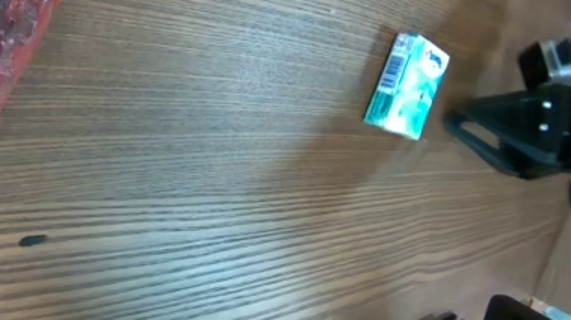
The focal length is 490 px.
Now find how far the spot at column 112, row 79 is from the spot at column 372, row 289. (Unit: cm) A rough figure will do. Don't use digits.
Thirty-seven centimetres.
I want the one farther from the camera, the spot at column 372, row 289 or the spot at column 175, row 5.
The spot at column 372, row 289.
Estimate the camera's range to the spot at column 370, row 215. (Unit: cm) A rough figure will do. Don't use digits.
Forty-six centimetres.
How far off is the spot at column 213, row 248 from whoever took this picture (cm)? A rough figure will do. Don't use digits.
Thirty-three centimetres.
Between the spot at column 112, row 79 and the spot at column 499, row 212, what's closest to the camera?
The spot at column 112, row 79.
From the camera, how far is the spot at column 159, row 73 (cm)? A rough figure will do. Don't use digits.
Twenty-five centimetres.
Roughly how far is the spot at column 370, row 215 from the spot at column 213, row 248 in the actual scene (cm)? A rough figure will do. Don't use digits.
Eighteen centimetres.
